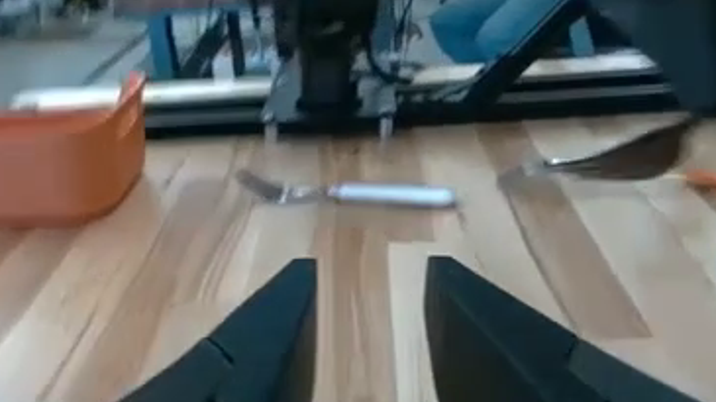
(1) How far must I push the gripper forward so the fingertips line up with the white handle? Measure in cm. Leave out the unit.
Solution: 34.0
(2) Give the lateral move that would center the gripper on the white handle. Measure in cm.
Solution: 4.8 to the right
